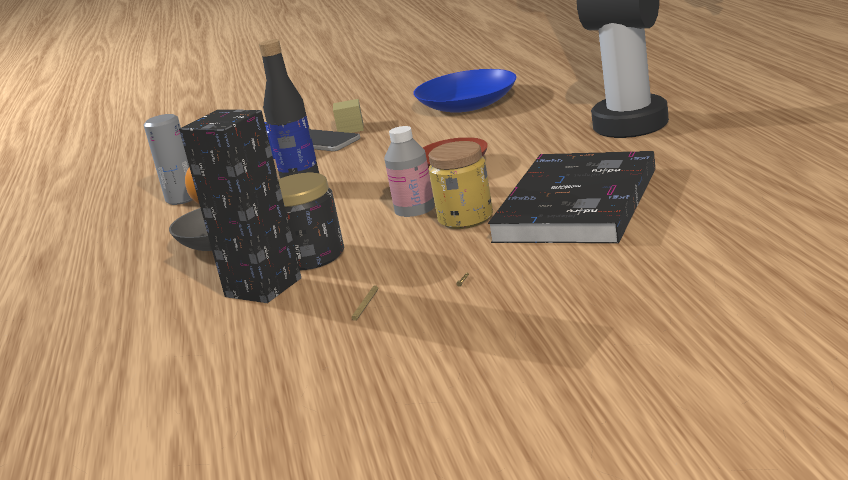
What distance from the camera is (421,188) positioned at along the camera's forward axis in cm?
146.1

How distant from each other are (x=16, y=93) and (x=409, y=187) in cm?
156.7

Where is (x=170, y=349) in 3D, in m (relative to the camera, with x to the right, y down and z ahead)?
(-0.289, 0.125, 1.228)

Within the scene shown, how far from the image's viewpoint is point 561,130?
169.6 centimetres

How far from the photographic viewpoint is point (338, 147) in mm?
1793

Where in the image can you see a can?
[168,156]

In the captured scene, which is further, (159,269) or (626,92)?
(626,92)

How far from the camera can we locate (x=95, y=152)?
2037 mm

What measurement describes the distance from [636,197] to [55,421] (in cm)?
73.9

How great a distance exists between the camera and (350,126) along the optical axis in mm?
1869

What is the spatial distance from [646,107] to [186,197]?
718 millimetres

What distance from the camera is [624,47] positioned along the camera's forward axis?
5.177 ft

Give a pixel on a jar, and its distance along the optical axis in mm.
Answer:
(460, 185), 1373 mm

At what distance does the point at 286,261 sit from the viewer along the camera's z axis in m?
1.319

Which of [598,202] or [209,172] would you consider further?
[598,202]

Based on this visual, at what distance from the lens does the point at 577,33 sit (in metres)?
2.244

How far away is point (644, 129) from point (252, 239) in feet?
2.132

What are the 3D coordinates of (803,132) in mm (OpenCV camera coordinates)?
(532, -151, 1512)

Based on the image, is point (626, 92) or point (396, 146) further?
point (626, 92)
